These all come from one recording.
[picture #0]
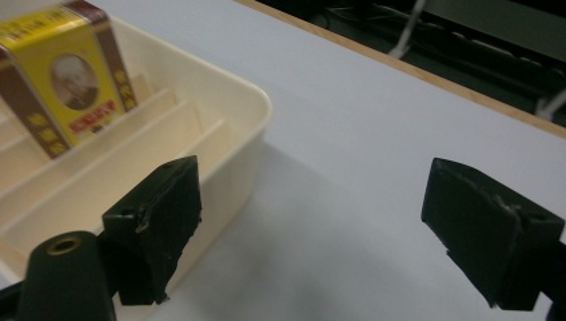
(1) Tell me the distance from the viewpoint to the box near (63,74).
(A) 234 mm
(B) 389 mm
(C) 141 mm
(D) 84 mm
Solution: C
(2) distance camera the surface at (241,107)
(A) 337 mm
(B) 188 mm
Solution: B
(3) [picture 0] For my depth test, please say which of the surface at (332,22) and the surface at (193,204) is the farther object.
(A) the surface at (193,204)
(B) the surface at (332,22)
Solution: B
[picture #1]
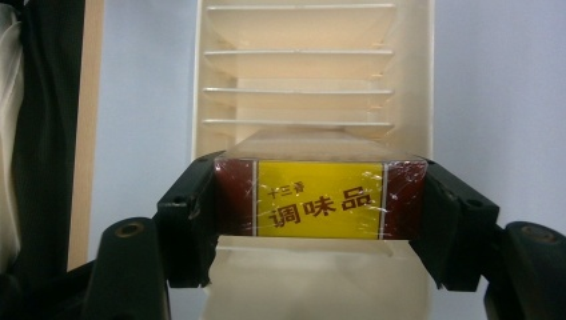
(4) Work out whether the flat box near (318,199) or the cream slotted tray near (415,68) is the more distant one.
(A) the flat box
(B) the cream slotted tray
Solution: B
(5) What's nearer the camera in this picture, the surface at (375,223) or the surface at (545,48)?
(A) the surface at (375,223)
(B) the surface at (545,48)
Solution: A
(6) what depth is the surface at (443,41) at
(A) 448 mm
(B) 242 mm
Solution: B
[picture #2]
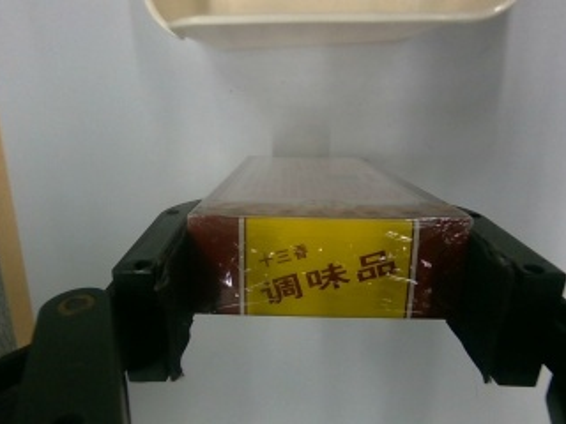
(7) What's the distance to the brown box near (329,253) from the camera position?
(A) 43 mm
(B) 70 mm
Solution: B
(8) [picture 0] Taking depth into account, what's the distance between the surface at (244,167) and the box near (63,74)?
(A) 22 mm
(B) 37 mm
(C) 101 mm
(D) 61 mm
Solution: C
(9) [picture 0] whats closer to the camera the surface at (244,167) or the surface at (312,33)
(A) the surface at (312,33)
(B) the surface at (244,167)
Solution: B
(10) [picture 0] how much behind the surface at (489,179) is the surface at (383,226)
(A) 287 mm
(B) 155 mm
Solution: B
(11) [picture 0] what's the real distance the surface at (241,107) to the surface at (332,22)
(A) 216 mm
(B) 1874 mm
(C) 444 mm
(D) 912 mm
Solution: B
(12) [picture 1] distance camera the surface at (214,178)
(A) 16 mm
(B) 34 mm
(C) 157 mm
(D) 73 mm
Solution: D
